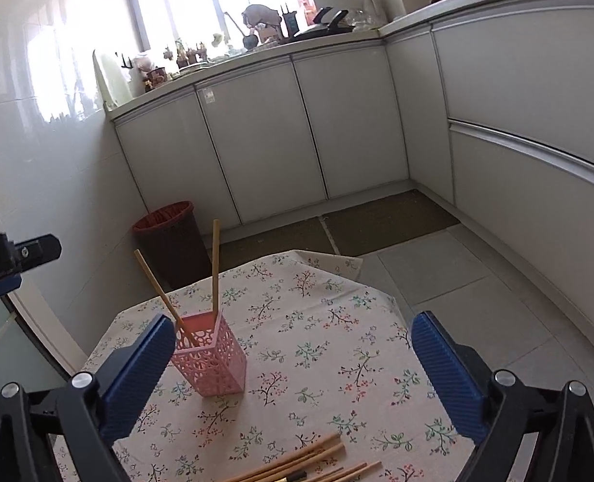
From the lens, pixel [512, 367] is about 0.490 metres away.
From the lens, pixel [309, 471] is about 0.250 metres away.
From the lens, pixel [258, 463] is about 0.269 metres away.
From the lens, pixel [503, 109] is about 0.547 metres away.
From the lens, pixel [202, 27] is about 1.402 metres away.
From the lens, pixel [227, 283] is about 0.589 metres away.
